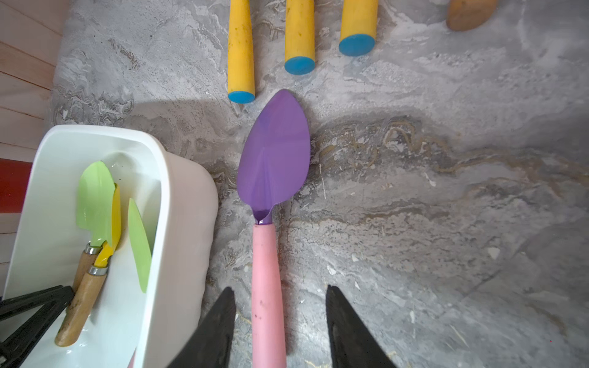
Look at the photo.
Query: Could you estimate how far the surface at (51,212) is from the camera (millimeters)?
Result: Approx. 247 millimeters
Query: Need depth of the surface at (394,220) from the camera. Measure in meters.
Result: Approx. 0.141 meters
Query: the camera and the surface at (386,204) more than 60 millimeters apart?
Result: Yep
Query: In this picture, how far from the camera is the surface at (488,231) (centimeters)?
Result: Approx. 12.0 centimeters
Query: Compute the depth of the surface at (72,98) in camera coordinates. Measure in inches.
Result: Approx. 15.2 inches
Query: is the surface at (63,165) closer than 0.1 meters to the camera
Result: Nope
